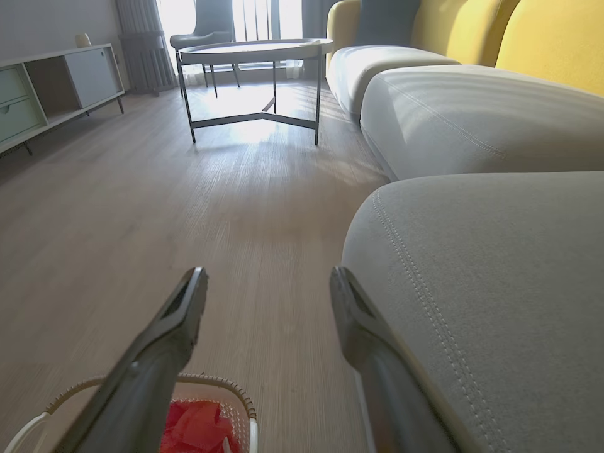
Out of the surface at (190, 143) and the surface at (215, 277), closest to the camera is the surface at (215, 277).
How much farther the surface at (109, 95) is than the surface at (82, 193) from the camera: 0.86 m.
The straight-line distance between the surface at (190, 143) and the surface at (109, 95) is 0.99 m.
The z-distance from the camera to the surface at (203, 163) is 1.44 m.
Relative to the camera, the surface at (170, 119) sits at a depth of 2.16 m.
